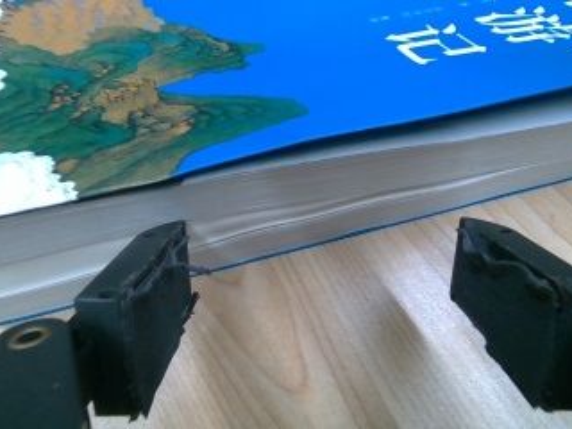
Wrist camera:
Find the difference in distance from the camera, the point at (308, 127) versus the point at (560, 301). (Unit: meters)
0.041 metres
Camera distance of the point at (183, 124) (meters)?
0.097 metres
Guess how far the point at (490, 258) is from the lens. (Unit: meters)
0.081 metres
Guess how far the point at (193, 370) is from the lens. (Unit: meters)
0.110 metres
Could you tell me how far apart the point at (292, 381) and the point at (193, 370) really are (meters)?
0.028 metres
